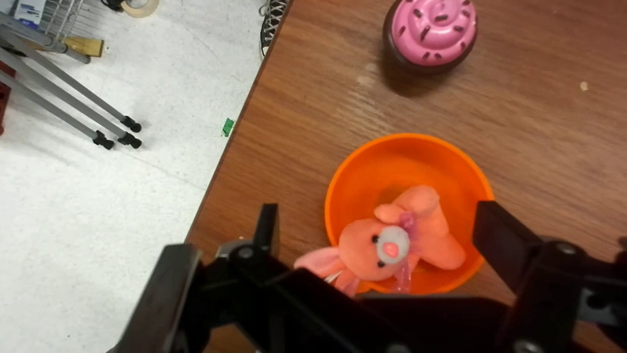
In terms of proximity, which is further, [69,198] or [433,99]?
[69,198]

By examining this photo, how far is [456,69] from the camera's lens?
225mm

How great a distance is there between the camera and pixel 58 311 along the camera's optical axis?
41.64 inches

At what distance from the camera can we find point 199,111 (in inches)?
41.16

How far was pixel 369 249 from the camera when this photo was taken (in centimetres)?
18.3

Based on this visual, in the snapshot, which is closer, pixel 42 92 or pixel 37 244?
pixel 42 92

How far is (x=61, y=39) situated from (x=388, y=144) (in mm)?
1185

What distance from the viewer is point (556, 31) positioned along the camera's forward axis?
0.219 metres

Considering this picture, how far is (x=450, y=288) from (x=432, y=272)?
15 mm

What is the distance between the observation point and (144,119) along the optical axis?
1060 millimetres

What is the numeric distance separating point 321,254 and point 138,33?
1128 mm

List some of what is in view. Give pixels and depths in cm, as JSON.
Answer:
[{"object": "pink plush bunny", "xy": [365, 247], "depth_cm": 18.4}, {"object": "orange bowl", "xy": [406, 157], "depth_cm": 21.2}]

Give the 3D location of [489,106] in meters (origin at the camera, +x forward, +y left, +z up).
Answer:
(0.221, -0.109, 0.043)

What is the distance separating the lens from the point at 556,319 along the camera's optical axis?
7.8 cm

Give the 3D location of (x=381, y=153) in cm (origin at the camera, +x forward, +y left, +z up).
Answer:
(20.8, -4.0, 1.3)

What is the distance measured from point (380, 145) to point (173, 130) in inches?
38.04

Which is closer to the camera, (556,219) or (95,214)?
(556,219)

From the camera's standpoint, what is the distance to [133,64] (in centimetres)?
107.3
